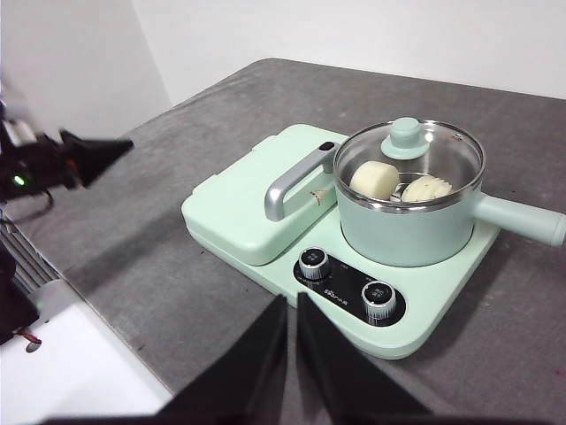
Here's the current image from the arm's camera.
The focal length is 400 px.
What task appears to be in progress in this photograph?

Cooking or steaming buns

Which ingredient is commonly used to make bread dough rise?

Yeast

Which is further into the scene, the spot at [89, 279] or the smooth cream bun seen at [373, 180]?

The spot at [89, 279].

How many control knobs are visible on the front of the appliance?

There are two control knobs.

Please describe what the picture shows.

A pale green double cooking appliance stands on a dark grey surface, with a closed griddle-like section on one side and a glass-lidded pot containing pale food on the other.

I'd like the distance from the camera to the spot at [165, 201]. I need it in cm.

71.1 centimetres.

